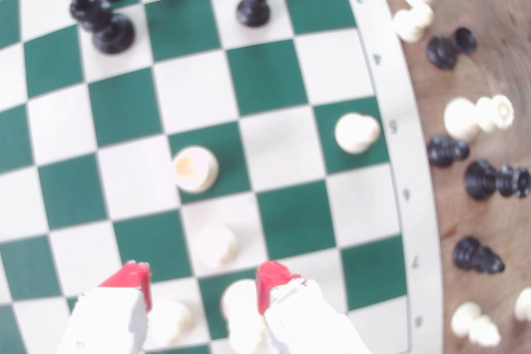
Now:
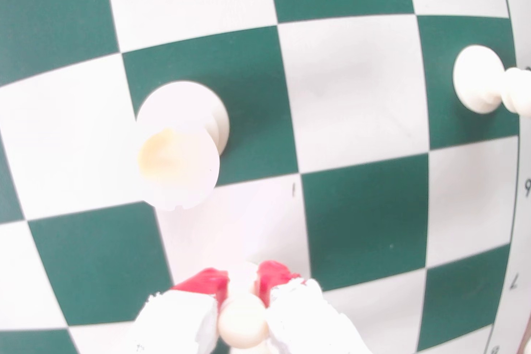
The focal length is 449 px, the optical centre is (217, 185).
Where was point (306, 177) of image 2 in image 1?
[258, 193]
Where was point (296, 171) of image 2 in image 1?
[252, 190]
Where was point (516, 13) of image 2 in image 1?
[381, 90]
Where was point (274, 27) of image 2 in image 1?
[237, 121]
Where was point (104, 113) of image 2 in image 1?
[157, 163]
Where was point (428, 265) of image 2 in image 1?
[339, 245]
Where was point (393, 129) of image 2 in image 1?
[302, 166]
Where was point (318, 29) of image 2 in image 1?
[259, 119]
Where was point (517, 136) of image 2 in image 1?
[388, 162]
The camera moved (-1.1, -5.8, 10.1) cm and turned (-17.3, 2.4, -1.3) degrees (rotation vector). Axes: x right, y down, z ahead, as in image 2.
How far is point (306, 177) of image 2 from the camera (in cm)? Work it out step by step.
Same point in image 1: (258, 193)
Lens distortion: small
Corrected for the turn = (258, 193) rotated by (17.3, -2.4, 1.3) degrees = (242, 55)
Disparity in y = 55 - 177 = -122 px
Pixels from centre = 55 - 185 = -130 px
Depth = (focal length * move down - pixels from centre * move ahead) / disparity = (449 * (-5.8) - (-130) * 10.1) / (-122) = (-2604.2 - (-1313)) / (-122) = -1291.2 / (-122) = 10.6 cm
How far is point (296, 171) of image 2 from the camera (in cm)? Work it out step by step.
Same point in image 1: (252, 190)
Lens distortion: small
Corrected for the turn = (252, 190) rotated by (17.3, -2.4, 1.3) degrees = (236, 51)
Disparity in y = 51 - 171 = -120 px
Pixels from centre = 51 - 185 = -134 px
Depth = (focal length * move down - pixels from centre * move ahead) / disparity = (449 * (-5.8) - (-134) * 10.1) / (-120) = (-2604.2 - (-1353.4)) / (-120) = -1250.8 / (-120) = 10.4 cm
